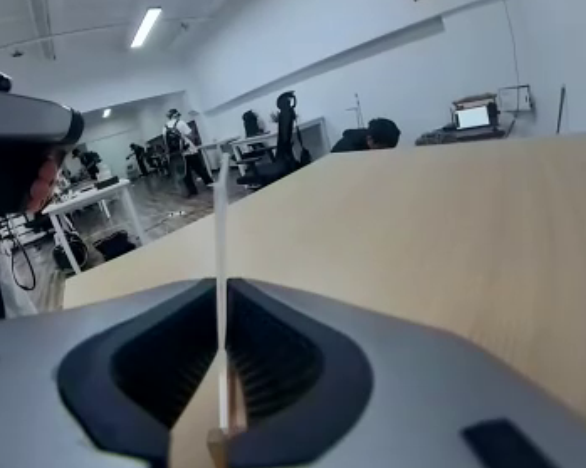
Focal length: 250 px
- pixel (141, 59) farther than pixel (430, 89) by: 1.43 m
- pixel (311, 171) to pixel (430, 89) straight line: 2.31 m
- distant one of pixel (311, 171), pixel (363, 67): pixel (363, 67)
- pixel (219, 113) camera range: 4.65 m
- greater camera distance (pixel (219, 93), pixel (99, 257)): pixel (219, 93)
